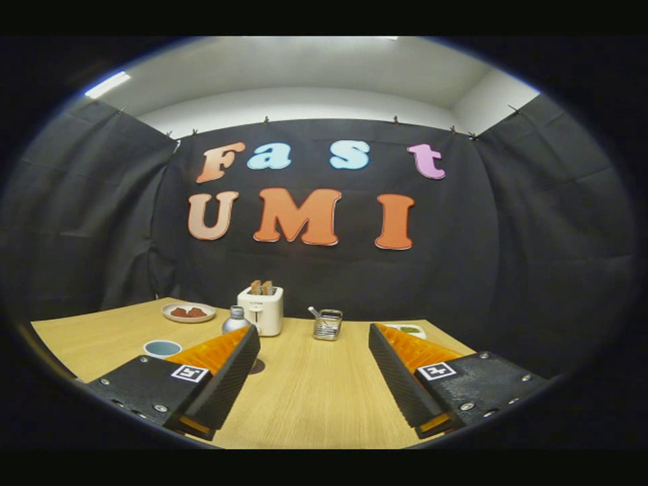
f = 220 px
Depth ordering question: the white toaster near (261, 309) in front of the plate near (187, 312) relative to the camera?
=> Yep
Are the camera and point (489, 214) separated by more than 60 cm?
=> Yep
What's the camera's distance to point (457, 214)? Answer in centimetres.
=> ~86.8 cm
